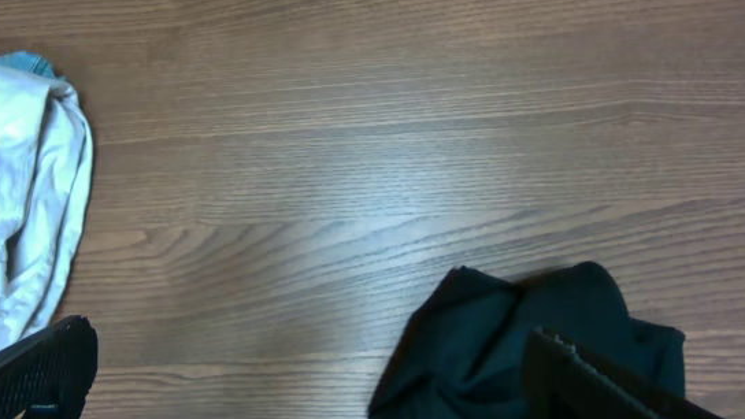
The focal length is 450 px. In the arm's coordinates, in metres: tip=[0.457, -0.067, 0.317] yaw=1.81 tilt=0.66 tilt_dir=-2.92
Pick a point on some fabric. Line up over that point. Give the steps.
Fabric: pixel (449, 388)
Spot straight below the gripper: (304, 290)
Gap right in the picture ~ 0.120 m
Gap up in the picture ~ -0.076 m
Picture right, in the arm's axes = (cos(yaw), sin(yaw)) = (cos(1.81), sin(1.81)) = (-0.237, 0.972)
Picture up, in the arm's axes = (-sin(yaw), cos(yaw)) = (-0.972, -0.237)
Move = gap right * picture right + gap up * picture up = 0.120 * (-0.237, 0.972) + (-0.076) * (-0.972, -0.237) = (0.045, 0.135) m
Target = tip + move = (0.457, -0.067) + (0.045, 0.135) = (0.502, 0.068) m
Length of the move = sqrt(0.045**2 + 0.135**2) = 0.142 m
Already lined up (within 0.02 m)? 0.142 >= 0.02, so no
